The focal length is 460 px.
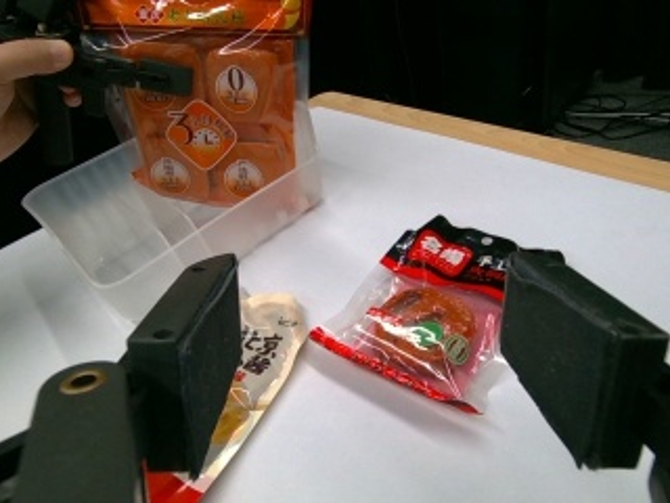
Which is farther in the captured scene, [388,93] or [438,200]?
[388,93]

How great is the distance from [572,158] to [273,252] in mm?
298

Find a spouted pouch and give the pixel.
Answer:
(250,357)

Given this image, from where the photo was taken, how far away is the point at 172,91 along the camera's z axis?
370 millimetres

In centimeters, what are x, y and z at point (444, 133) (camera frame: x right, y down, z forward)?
(12.7, -13.7, 52.7)

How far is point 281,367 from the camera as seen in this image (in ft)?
0.963

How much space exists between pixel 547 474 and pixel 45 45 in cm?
40.7

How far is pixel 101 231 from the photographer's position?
43.6cm

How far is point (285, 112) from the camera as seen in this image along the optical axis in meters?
0.402

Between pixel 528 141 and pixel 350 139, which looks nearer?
pixel 528 141

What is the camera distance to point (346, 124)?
576 millimetres

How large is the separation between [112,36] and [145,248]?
19.0cm

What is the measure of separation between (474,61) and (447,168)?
1314 millimetres

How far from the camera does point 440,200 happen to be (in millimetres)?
409

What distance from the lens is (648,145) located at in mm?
1564

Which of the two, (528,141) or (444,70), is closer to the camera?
(528,141)

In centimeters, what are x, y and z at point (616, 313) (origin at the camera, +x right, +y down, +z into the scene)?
(4.3, 0.9, 7.0)

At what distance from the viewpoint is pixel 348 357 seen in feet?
0.911
